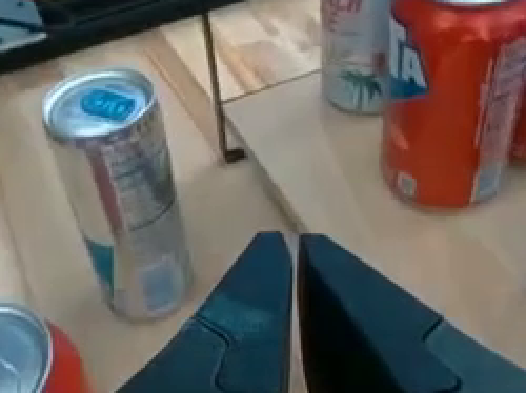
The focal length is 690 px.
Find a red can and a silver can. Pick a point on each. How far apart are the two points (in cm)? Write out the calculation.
Red can: at (466, 19), depth ≈ 28.3 cm
Silver can: at (102, 108), depth ≈ 30.5 cm
Difference in the image plane ≈ 15.9 cm
Depth difference = 30.5 - 28.3 = 2.2 cm
Straight-line distance = √(difference in the image plane² + depth difference²) = √(15.9² + 2.2²) = 16.1 cm
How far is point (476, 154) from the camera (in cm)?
32.6
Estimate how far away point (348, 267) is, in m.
0.090
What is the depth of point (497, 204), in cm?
35.5
